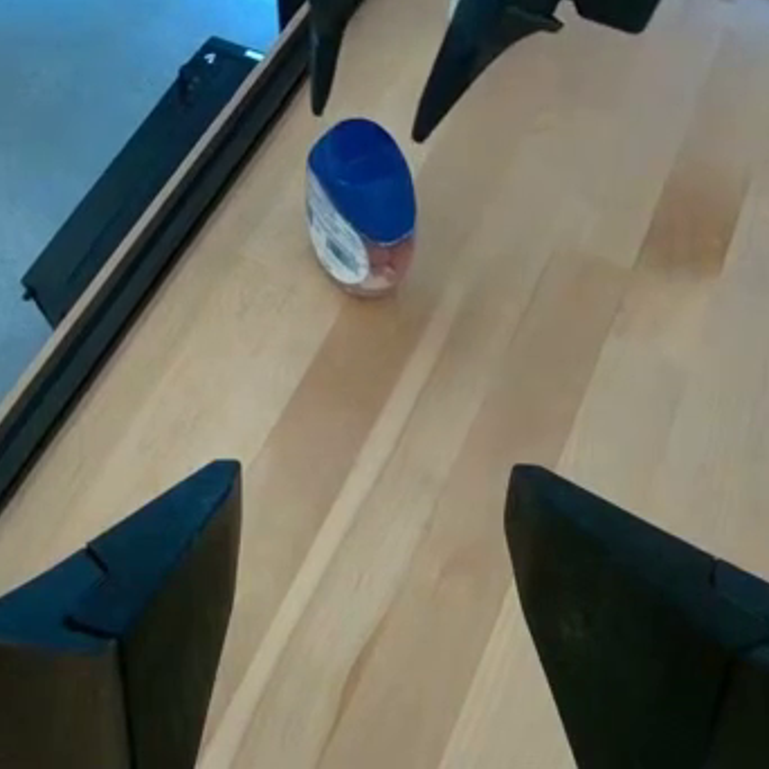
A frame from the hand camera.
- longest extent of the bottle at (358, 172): 9.5 cm
